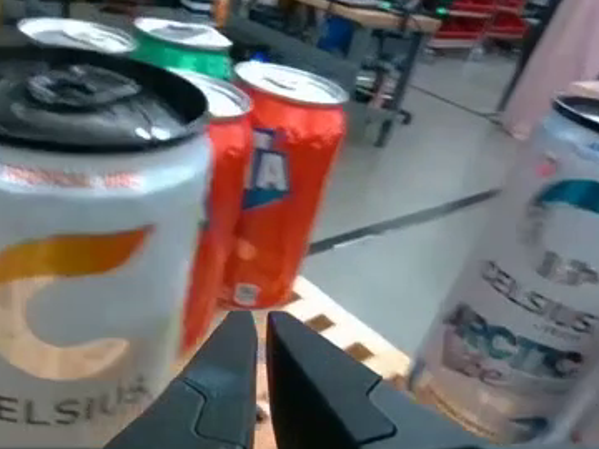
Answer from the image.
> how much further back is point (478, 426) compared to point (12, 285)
4.6 inches
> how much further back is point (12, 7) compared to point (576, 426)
152.9 inches
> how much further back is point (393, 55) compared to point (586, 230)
136.5 inches
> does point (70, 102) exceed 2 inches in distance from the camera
yes
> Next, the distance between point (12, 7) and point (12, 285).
192.3 inches
